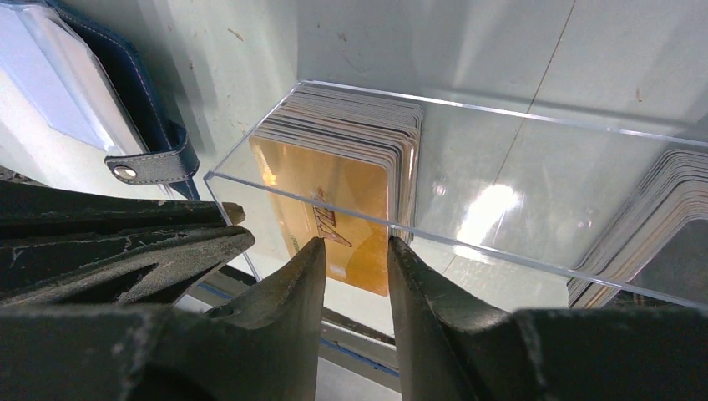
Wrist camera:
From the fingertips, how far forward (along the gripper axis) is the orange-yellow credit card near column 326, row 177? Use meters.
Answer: 0.006 meters
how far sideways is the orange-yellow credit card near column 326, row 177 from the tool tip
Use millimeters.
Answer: 10 millimeters left
